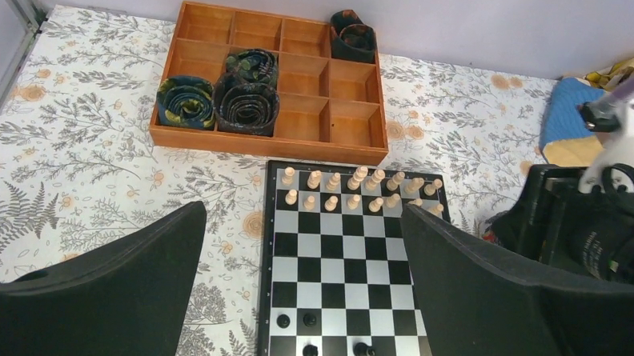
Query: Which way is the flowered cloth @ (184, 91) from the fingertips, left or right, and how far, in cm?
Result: For the flowered cloth @ (184, 91): 18 cm left.
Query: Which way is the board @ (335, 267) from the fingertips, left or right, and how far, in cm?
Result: For the board @ (335, 267): 4 cm right.
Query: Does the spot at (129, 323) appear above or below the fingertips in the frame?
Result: The spot at (129, 323) appears below the fingertips in the frame.
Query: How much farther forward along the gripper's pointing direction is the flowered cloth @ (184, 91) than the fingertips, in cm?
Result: Roughly 33 cm.
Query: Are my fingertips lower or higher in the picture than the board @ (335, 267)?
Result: In the picture, the fingertips appear higher than the board @ (335, 267).
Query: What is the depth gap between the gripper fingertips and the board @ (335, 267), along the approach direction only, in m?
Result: Approximately 0.11 m.
